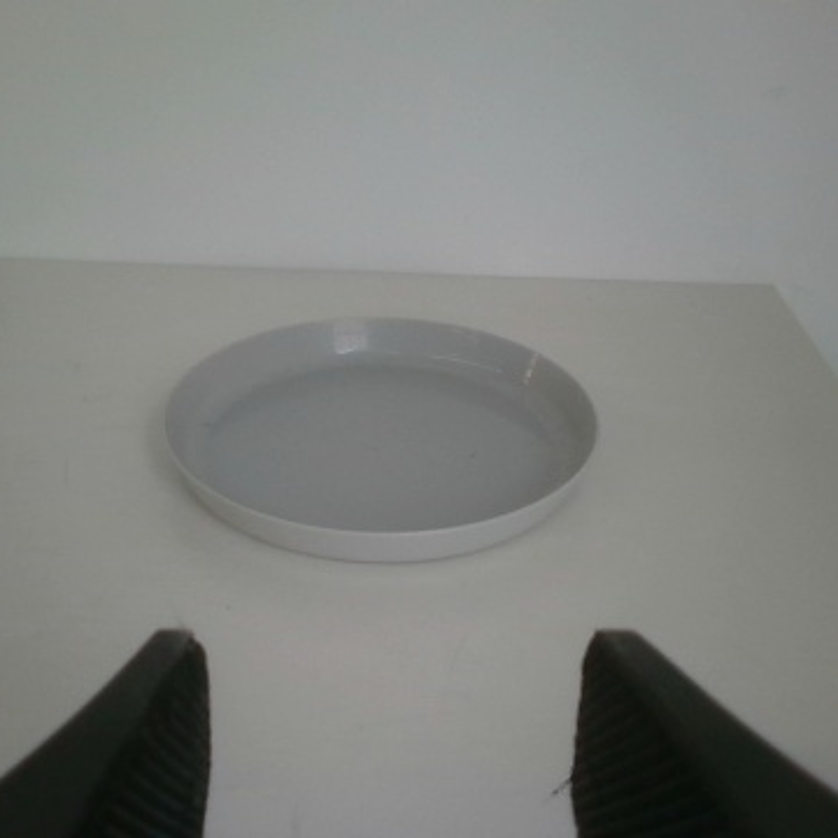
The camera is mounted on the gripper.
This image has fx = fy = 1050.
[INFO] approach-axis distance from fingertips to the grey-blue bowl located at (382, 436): 33.9 centimeters
